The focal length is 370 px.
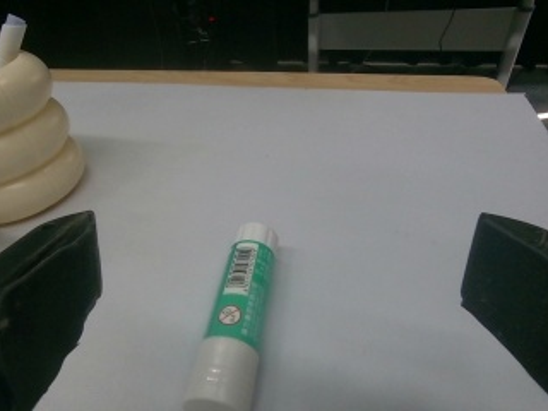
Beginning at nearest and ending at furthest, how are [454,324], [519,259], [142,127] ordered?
[519,259] → [454,324] → [142,127]

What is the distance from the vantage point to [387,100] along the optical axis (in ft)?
1.20

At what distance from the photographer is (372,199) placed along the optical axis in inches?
9.94

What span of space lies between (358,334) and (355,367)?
16mm

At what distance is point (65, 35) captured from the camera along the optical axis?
1472mm

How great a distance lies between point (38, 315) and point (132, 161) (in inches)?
10.47

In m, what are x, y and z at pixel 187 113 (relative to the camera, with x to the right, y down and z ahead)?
(-0.088, -0.093, 0.371)

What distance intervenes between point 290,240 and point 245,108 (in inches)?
7.52

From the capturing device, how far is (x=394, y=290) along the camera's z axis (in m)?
0.20

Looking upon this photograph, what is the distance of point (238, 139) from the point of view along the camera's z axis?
1.068 ft

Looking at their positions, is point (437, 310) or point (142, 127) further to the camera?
point (142, 127)

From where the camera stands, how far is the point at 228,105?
38.1 centimetres

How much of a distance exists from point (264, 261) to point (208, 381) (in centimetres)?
6.5

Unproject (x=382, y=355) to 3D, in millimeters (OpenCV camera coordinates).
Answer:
(48, 66, 169)

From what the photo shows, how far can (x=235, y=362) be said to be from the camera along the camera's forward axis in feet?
0.47

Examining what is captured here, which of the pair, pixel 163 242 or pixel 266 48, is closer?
pixel 163 242

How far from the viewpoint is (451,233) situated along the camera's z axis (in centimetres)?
22.4

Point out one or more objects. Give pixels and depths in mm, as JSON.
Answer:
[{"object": "bench", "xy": [394, 172], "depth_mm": 275}, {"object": "green-and-white glue stick", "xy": [240, 312], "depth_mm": 159}]
